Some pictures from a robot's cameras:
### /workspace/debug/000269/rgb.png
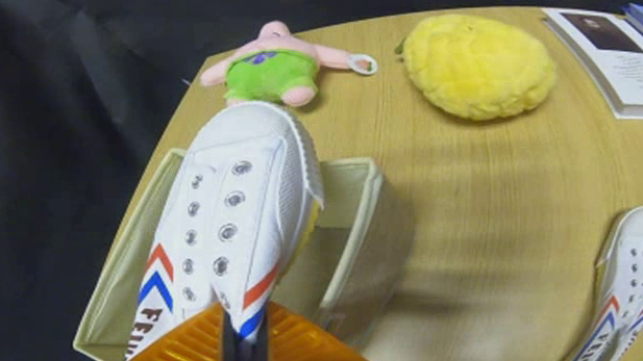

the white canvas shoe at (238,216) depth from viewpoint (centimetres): 12.9
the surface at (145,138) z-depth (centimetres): 95.7
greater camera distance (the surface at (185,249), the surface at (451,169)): surface at (451,169)
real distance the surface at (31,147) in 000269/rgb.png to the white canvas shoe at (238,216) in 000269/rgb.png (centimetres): 87.6
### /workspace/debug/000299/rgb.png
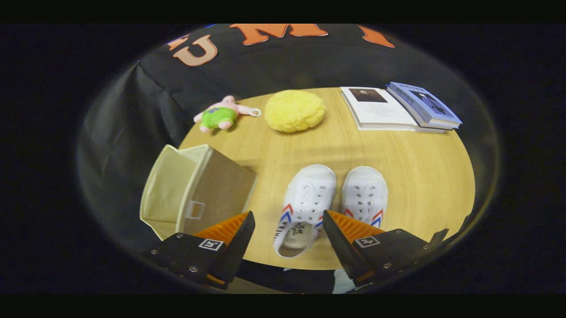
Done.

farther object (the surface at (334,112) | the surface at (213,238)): surface at (334,112)
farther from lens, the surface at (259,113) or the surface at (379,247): surface at (259,113)
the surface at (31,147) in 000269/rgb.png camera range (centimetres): 64.2
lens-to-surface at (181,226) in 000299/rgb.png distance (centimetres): 14.6
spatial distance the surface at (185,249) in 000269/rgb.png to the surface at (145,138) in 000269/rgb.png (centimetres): 97.1
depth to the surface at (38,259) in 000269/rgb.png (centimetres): 65.1
